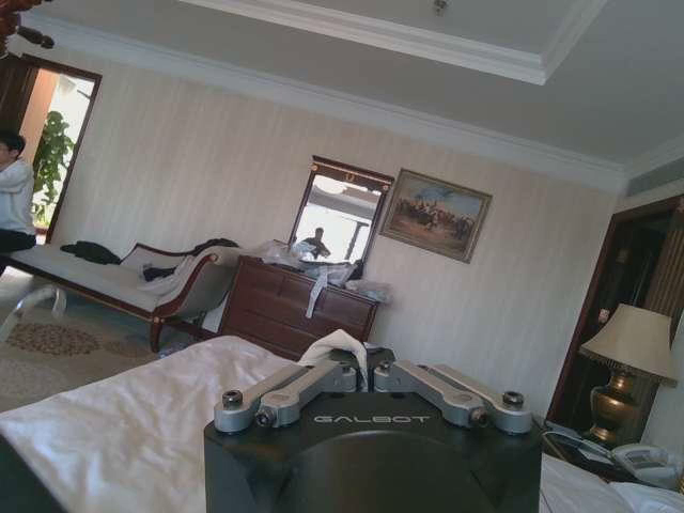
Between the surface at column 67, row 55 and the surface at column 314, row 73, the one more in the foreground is the surface at column 314, row 73.
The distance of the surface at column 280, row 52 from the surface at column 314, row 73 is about 0.3 m.
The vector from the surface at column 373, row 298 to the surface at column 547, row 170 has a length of 1.9 m.
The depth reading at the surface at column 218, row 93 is 4.0 m.
